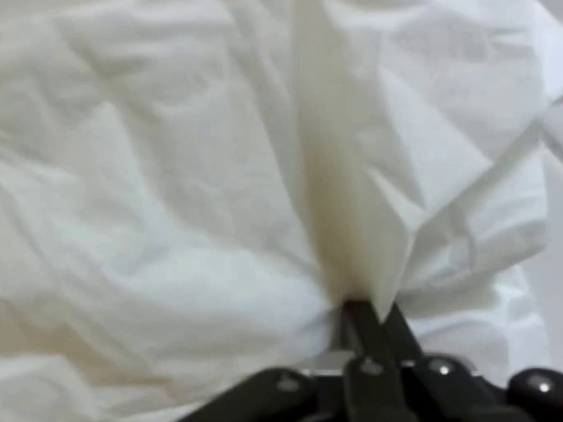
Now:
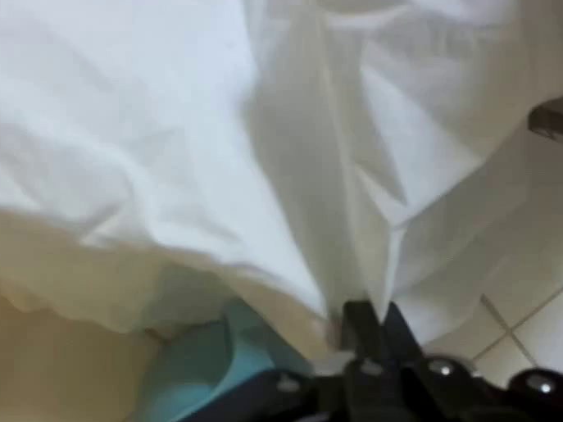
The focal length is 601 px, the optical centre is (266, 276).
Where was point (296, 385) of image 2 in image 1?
on the gripper
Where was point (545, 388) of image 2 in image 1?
on the gripper
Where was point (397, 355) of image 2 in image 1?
on the gripper
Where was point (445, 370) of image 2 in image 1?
on the gripper
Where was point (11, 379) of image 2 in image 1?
out of view
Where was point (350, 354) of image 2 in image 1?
on the gripper
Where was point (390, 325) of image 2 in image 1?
on the gripper
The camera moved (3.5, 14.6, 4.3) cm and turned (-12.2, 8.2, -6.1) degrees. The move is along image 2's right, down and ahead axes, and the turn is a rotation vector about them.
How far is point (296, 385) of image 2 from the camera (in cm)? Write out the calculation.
Same point in image 1: it moves with the camera, so can't triangulate
Depth ≈ 11.9 cm
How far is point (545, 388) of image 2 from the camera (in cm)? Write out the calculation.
Same point in image 1: it moves with the camera, so can't triangulate
Depth ≈ 11.8 cm
